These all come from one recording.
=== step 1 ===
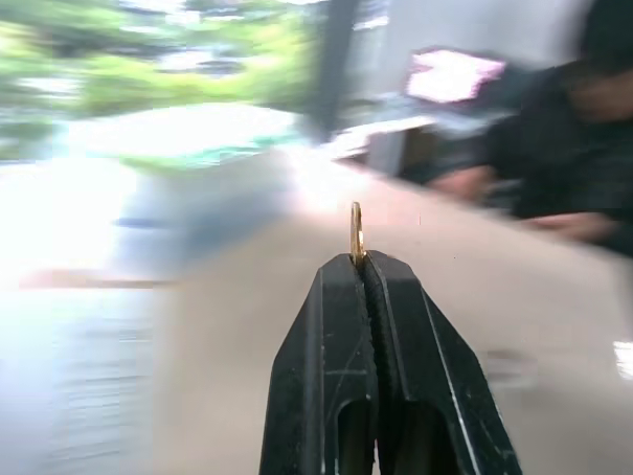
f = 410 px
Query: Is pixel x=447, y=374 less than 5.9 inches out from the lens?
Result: Yes
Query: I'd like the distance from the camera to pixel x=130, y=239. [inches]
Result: 14.4
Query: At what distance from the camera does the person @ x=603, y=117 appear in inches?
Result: 32.7
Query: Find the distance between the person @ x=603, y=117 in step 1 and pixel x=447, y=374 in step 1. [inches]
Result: 39.0
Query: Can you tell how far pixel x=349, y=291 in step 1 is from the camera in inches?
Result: 3.0
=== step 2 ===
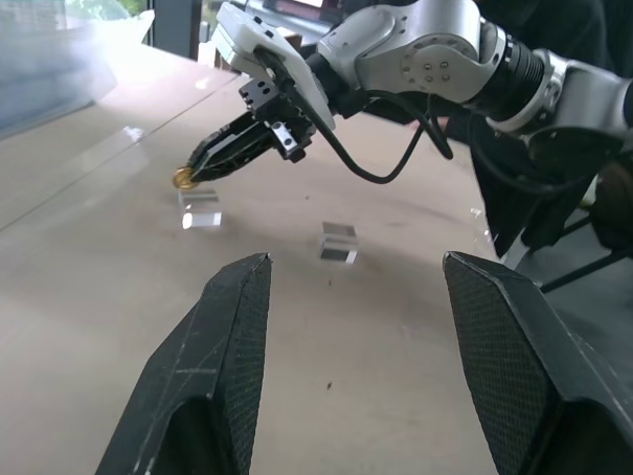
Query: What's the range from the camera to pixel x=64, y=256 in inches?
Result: 10.9
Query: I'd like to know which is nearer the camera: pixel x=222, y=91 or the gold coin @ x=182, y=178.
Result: gold coin @ x=182, y=178
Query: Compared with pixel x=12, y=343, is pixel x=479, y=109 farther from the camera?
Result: Yes
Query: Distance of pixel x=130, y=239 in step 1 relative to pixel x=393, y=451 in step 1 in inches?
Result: 13.9
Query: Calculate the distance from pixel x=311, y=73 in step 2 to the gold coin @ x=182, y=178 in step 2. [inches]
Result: 5.3
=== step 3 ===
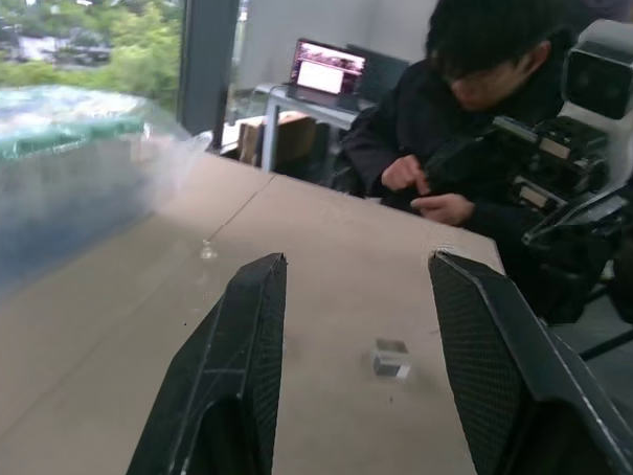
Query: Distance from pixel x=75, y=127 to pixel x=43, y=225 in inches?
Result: 3.6
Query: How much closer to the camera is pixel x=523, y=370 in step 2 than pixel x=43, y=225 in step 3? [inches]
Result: 11.5
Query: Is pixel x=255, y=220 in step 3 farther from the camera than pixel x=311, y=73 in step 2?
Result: Yes
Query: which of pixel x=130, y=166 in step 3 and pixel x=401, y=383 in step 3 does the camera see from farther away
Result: pixel x=130, y=166 in step 3
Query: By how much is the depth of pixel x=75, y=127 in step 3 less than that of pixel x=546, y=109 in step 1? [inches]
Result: 22.0
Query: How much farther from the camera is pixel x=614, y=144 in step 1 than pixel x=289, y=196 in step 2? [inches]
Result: 17.6
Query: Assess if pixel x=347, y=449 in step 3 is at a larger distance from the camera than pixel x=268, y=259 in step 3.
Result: Yes
